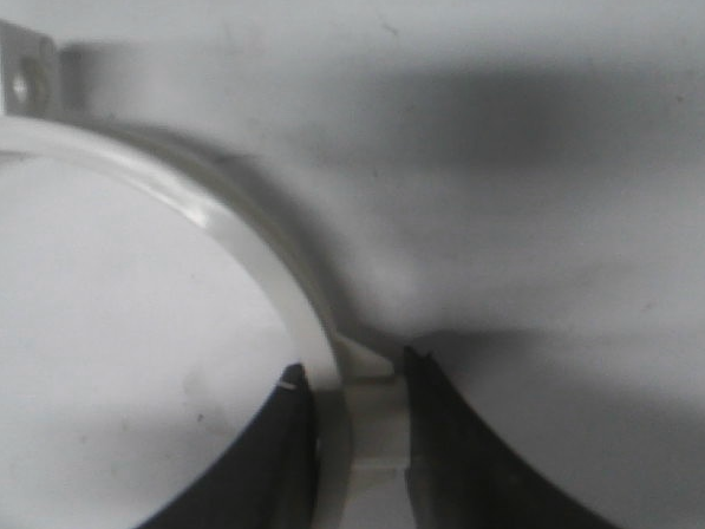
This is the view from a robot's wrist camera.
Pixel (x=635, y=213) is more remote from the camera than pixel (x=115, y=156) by 2.3cm.
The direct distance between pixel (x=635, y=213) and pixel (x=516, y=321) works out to 3.3cm.
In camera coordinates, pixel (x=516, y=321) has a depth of 12.4cm.
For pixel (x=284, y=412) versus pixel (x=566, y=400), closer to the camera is pixel (x=284, y=412).
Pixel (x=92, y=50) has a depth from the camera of 11.6cm.
